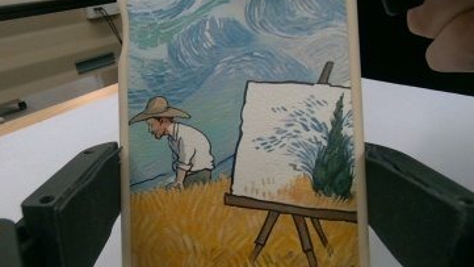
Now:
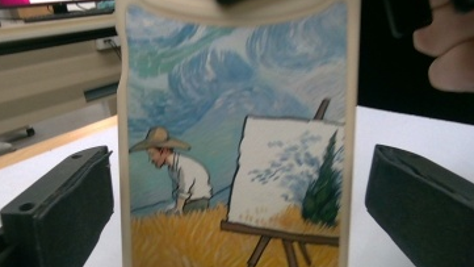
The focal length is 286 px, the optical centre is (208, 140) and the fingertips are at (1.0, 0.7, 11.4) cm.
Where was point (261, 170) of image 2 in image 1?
[266, 137]
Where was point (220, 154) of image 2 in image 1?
[221, 122]
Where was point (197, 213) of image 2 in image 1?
[199, 186]
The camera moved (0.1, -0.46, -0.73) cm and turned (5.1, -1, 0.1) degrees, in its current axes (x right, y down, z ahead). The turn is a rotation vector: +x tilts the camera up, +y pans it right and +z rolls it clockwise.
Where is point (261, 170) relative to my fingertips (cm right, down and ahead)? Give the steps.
Match in image 1: (266, 137)
Lens distortion: small
Corrected for the turn = (266, 137) rotated by (-5.1, 1, -0.1) degrees = (271, 162)
Disparity in x = 271 − 261 = 10 px
Pixels from centre = 271 − 208 = 63 px
Depth = (focal length × move right − pixels from centre × move ahead) ÷ disparity = (286 × 0.1 − 63 × (-0.73)) ÷ 10 = (28.6 − (-45.99)) ÷ 10 = 74.59 ÷ 10 = 7.5 cm
Right of the camera = (x − centre x) × depth ÷ focal length = (261 − 208) × 7.5 ÷ 286 = 1.4 cm
Down from the camera = (y − centre y) × depth ÷ focal length = (170 − 140) × 7.5 ÷ 286 = 0.8 cm
Offset = (right, down, depth) − fingertips = (1.4, 0.8, 7.5) − (1.0, 0.7, 11.4) = (0.4, 0.1, -3.9) cm
If I closed now, would that point be between the fingertips? maybe
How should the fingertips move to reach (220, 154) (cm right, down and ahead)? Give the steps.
Match in image 1: (221, 122)
Lens distortion: small
Corrected for the turn = (221, 122) rotated by (-5.1, 1, -0.1) degrees = (226, 147)
Disparity in y = 147 − 154 = -7 px, too small to triangulate
Depth ≈ 8.1 cm
Right of the camera = (x − centre x) × depth ÷ focal length = (220 − 208) × 8.1 ÷ 286 = 0.3 cm
Down from the camera = (y − centre y) × depth ÷ focal length = (154 − 140) × 8.1 ÷ 286 = 0.4 cm
Offset = (right, down, depth) − fingertips = (0.3, 0.4, 8.1) − (1.0, 0.7, 11.4) = (-0.7, -0.3, -3.3) cm
If I closed now, would that point be between the fingertips? maybe
